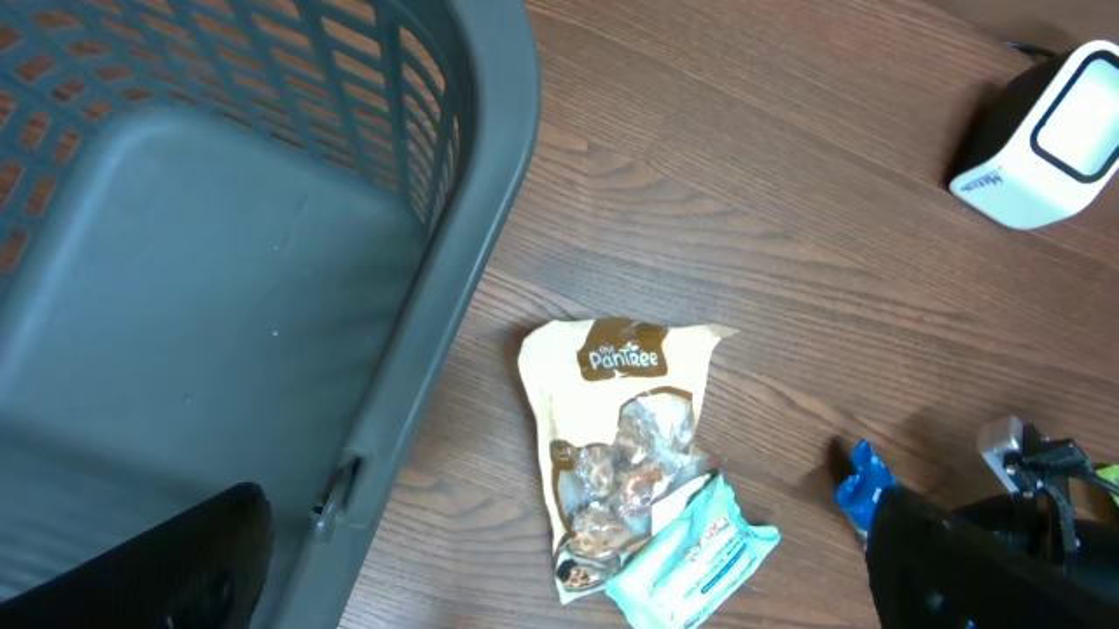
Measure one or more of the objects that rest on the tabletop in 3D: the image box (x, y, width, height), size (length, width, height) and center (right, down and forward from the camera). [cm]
beige snack bag: [519, 318, 215, 285]; [19.7, 15.1, 6.0]; [5.8, 10.0, 41.3] cm

